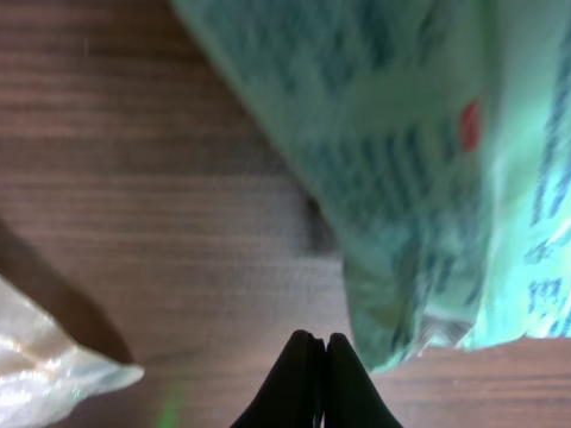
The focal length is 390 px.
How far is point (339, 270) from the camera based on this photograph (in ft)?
0.348

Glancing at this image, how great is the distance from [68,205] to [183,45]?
55 millimetres

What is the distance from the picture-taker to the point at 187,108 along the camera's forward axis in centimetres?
7.7

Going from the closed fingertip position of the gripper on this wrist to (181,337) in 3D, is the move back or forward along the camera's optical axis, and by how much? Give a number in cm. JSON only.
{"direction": "forward", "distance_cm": 4.7}

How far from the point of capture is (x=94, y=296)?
0.129m

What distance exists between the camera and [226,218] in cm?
9.7

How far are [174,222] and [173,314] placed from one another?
0.148 feet

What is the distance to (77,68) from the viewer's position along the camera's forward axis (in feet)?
0.244

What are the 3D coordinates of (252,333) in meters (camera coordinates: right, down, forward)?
(-0.011, 0.041, 0.135)

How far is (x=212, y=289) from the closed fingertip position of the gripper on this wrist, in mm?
40

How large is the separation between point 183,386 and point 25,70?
142 millimetres

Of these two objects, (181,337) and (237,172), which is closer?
(237,172)

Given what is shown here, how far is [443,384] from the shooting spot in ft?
0.485

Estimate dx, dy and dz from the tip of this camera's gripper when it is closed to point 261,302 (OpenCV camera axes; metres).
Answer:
(-0.015, -0.006, 0.026)

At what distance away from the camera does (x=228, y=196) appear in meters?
0.092

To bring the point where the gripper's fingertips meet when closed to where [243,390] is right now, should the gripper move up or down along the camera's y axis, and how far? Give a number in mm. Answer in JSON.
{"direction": "down", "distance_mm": 43}

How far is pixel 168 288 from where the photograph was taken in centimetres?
12.1

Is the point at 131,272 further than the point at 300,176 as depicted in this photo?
Yes

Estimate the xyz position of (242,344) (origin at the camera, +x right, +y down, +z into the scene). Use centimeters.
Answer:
(-1.5, 4.7, 14.1)

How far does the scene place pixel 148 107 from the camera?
0.078 m

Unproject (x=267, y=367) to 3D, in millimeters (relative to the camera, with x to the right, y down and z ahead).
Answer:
(-7, 61, 153)

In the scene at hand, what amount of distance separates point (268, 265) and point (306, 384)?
42 mm

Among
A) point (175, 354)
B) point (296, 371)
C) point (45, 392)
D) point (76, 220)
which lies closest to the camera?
point (296, 371)

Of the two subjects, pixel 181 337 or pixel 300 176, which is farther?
pixel 181 337

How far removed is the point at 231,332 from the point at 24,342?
0.192ft

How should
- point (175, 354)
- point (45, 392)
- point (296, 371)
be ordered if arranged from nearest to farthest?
point (296, 371) < point (45, 392) < point (175, 354)

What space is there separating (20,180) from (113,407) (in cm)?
15.0
